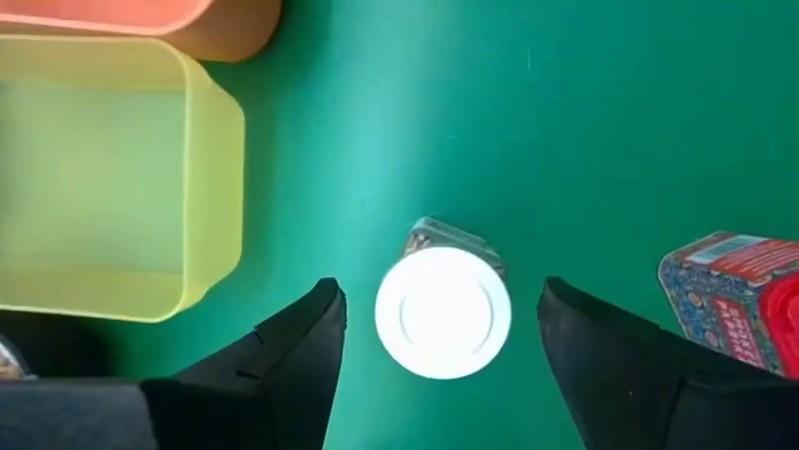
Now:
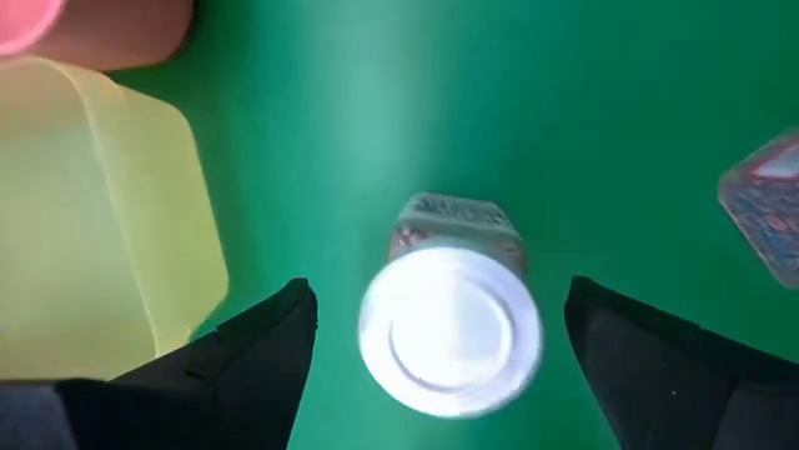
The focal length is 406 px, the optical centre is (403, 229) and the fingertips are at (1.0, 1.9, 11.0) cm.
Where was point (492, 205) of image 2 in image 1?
[481, 239]
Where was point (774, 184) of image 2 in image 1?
[697, 268]
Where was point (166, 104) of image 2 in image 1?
[233, 100]
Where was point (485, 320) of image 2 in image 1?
[477, 307]
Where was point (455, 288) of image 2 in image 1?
[459, 282]
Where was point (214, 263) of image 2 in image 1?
[233, 234]
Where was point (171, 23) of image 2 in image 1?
[257, 30]
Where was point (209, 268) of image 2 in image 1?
[230, 241]
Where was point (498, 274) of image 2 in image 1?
[489, 278]
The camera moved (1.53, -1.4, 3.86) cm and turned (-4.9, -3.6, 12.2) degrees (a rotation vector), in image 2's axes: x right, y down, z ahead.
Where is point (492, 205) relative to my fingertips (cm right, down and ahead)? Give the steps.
Match in image 1: (481, 239)
Lens distortion: small
Without the rotation = (481, 239) rotated by (4.9, 3.6, -12.2) degrees = (505, 185)
Parallax in y = 185 − 205 = -20 px
Pixels from centre = 185 − 229 = -44 px
Depth = (focal length × move down − pixels from centre × move ahead) ÷ parallax = (406 × (-1.4) − (-44) × 3.86) ÷ (-20) = (-568.4 − (-169.84)) ÷ (-20) = -398.56 ÷ (-20) = 19.9 cm
Right of the camera = (x − centre x) × depth ÷ focal length = (492 − 403) × 19.9 ÷ 406 = 4.4 cm
Down from the camera = (y − centre y) × depth ÷ focal length = (205 − 229) × 19.9 ÷ 406 = -1.2 cm
From the fingertips = (right, down, depth) − fingertips = (4.4, -1.2, 19.9) − (1.0, 1.9, 11.0) = (3.4, -3.1, 8.9) cm
Between the fingers? no
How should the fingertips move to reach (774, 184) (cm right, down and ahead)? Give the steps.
Match in image 1: (697, 268)
Lens distortion: small
Without the rotation = (697, 268) rotated by (4.9, 3.6, -12.2) degrees = (736, 165)
Parallax in x = 736 − 774 = -38 px
Pixels from centre = 736 − 403 = 333 px
Depth = (focal length × move right − pixels from centre × move ahead) ÷ parallax = (406 × 1.53 − 333 × 3.86) ÷ (-38) = (621.18 − 1285.38) ÷ (-38) = -664.2 ÷ (-38) = 17.5 cm
Right of the camera ≈ 16.3 cm
Down from the camera ≈ -2.0 cm
From the fingertips = (right, down, depth) − fingertips = (16.3, -2.0, 17.5) − (1.0, 1.9, 11.0) = (15.3, -3.9, 6.5) cm
Between the fingers? no
